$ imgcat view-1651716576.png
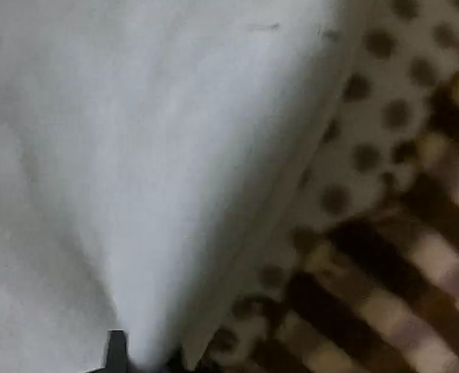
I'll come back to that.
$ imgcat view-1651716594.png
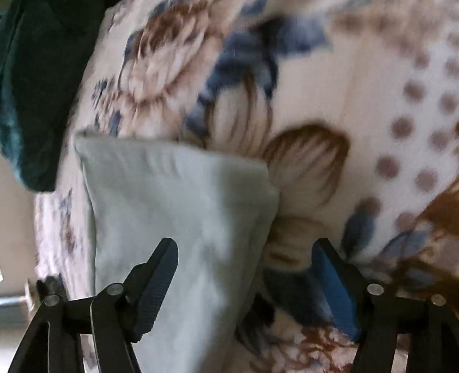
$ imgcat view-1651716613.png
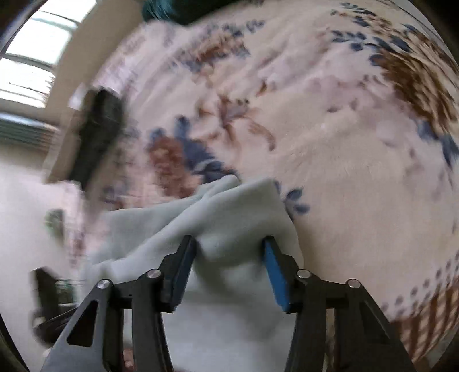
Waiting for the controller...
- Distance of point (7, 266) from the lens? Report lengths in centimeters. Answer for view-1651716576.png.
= 13.4
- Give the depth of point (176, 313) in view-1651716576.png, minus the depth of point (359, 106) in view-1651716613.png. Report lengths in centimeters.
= -3.0
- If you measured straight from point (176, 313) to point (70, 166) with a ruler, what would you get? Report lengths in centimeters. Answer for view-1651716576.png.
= 7.1
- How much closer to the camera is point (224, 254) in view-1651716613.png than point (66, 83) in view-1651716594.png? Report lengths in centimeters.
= 29.9
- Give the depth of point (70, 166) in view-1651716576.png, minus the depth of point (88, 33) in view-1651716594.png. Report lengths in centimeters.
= -26.1
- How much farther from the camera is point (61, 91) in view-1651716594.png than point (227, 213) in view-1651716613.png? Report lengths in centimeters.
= 29.8
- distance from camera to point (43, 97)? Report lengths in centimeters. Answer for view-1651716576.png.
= 13.9
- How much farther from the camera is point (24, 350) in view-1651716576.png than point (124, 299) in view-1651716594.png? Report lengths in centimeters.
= 6.1
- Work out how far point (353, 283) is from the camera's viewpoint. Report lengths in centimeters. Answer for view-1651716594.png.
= 7.1
